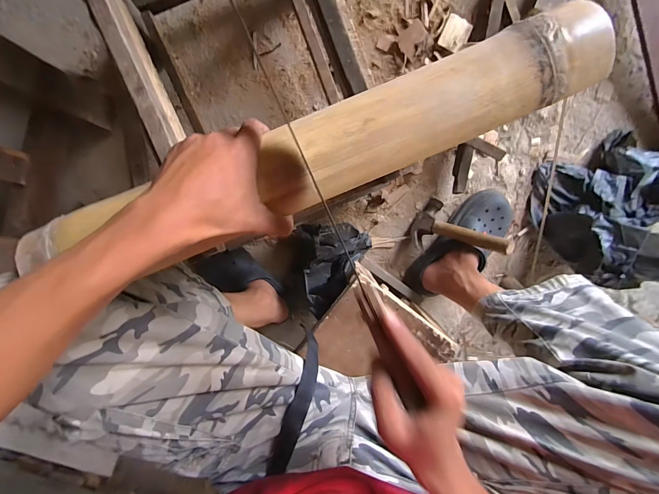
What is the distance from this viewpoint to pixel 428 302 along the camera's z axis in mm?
781

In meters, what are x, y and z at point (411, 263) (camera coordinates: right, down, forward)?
(0.195, 0.038, 0.772)

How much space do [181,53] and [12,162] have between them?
1.241 ft

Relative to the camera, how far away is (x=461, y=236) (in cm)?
65.4

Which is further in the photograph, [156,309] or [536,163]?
[536,163]

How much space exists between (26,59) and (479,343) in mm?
1059

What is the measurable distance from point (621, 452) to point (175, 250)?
49.2 cm

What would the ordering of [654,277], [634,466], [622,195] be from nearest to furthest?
[634,466]
[654,277]
[622,195]

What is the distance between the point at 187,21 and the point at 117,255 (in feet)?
2.229

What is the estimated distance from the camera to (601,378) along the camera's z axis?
402mm

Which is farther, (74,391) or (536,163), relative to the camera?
(536,163)

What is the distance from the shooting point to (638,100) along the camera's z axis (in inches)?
30.31

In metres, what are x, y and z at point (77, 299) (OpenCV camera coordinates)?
(-0.171, 0.035, 0.221)

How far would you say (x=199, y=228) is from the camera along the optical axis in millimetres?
265

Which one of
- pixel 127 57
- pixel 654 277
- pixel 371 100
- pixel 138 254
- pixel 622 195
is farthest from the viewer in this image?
pixel 622 195

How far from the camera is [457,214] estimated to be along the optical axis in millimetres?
737

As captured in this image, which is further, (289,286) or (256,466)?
(289,286)

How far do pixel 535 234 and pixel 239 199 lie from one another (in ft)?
2.520

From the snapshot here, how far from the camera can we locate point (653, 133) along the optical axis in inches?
30.41

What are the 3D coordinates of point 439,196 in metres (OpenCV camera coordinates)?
(0.253, -0.117, 0.752)

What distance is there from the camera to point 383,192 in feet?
2.391

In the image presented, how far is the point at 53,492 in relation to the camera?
766 millimetres

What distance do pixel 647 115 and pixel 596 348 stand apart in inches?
27.24
